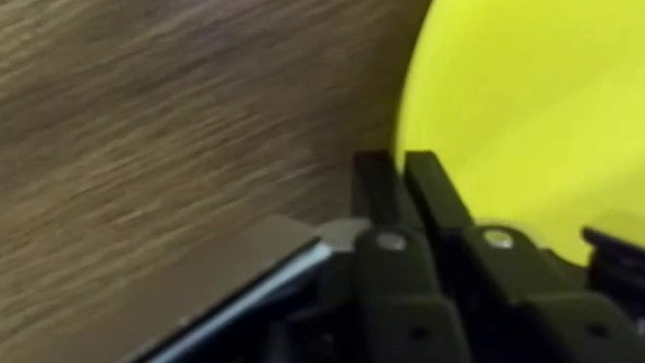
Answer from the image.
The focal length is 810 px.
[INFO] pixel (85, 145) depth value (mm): 180
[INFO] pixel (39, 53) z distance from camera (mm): 172
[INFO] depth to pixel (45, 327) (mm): 191
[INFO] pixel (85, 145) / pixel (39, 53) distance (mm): 23
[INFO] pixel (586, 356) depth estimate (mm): 95
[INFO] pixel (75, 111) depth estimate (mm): 177
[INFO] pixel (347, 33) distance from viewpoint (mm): 183
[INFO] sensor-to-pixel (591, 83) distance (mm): 195
